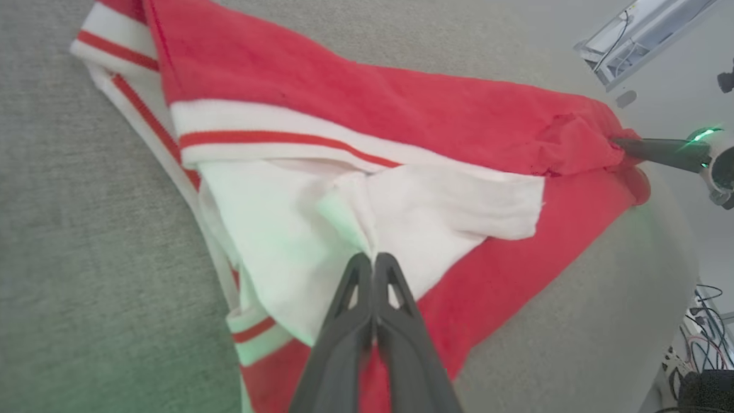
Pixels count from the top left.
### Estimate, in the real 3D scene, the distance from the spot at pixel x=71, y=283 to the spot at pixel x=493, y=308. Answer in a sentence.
I'd say 7.0 inches.

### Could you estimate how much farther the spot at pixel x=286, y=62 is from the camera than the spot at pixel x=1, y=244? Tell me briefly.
Around 2.0 inches deeper.

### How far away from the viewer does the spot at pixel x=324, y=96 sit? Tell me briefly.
About 6.3 inches from the camera.

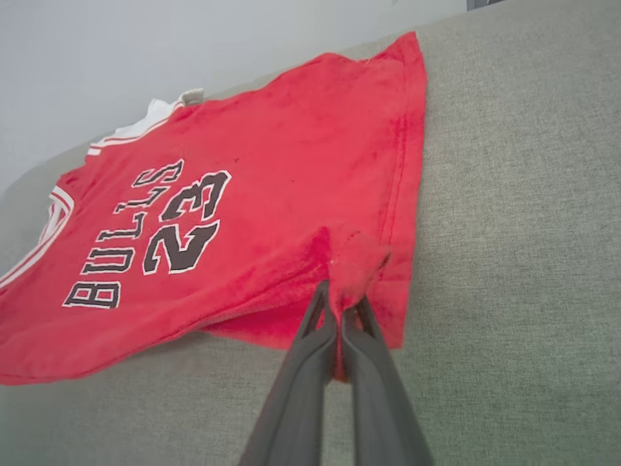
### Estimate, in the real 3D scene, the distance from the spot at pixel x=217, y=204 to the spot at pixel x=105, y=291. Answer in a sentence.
I'd say 4.5 inches.

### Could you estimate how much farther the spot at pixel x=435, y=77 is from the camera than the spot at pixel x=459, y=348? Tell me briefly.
Around 4.0 inches deeper.

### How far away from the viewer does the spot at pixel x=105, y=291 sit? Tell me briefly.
About 10.3 inches from the camera.

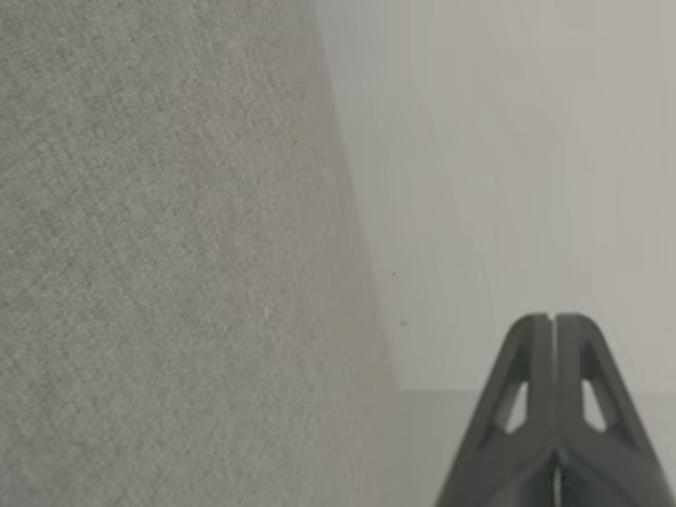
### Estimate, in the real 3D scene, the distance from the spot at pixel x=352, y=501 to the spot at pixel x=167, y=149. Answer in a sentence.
I'd say 9.7 inches.

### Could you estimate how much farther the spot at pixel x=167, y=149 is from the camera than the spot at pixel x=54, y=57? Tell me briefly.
Around 1.7 inches deeper.

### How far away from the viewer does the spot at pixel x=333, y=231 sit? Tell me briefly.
About 15.6 inches from the camera.

